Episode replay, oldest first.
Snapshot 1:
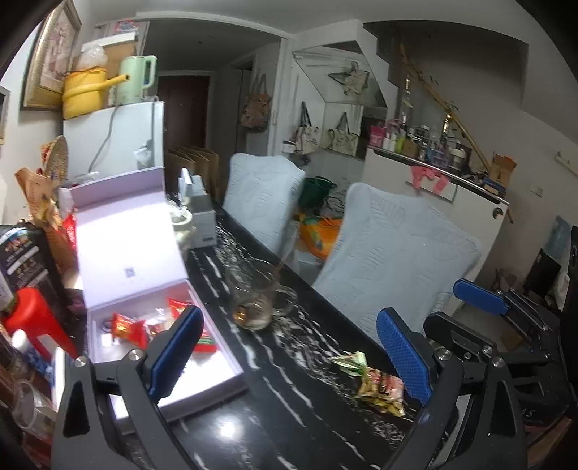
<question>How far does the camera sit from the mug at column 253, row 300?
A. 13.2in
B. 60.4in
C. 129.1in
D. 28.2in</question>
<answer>A</answer>
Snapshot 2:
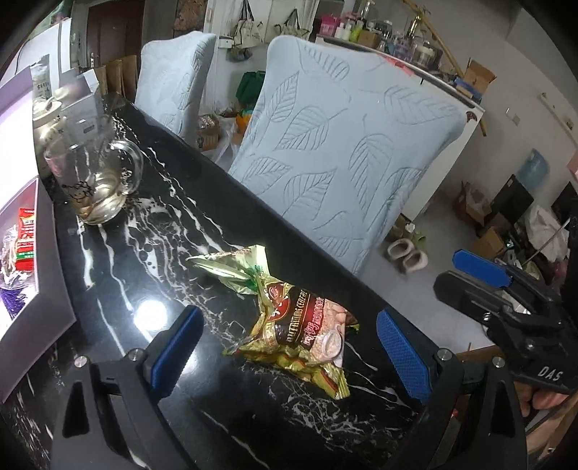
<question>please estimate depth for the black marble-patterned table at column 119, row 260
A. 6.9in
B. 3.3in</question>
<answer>A</answer>
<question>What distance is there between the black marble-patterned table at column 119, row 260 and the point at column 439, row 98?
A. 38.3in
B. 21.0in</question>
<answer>B</answer>
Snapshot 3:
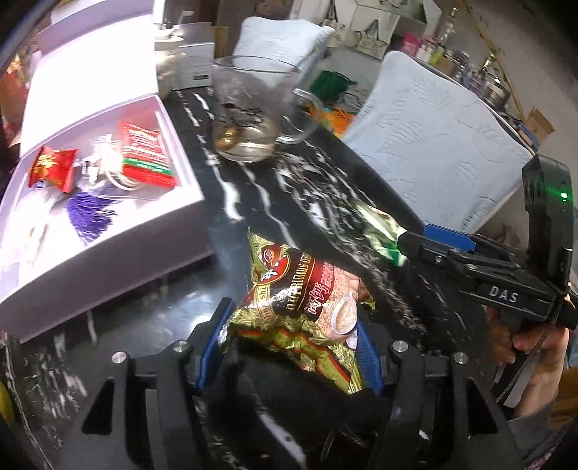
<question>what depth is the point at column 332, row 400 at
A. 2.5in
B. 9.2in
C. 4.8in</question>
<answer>C</answer>
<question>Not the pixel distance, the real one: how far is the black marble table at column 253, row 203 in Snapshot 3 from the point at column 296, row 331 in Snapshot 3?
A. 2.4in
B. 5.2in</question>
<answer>B</answer>
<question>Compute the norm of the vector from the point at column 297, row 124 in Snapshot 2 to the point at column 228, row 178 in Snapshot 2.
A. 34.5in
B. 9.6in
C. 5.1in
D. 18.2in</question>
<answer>B</answer>
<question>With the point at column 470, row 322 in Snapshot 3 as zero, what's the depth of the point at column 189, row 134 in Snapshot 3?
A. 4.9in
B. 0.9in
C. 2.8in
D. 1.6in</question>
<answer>C</answer>
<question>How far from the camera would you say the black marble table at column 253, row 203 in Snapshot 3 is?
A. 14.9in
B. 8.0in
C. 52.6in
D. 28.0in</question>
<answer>B</answer>
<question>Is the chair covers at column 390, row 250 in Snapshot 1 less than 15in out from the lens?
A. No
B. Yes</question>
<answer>A</answer>
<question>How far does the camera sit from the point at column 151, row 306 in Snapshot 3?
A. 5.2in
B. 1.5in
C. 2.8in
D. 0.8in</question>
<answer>A</answer>
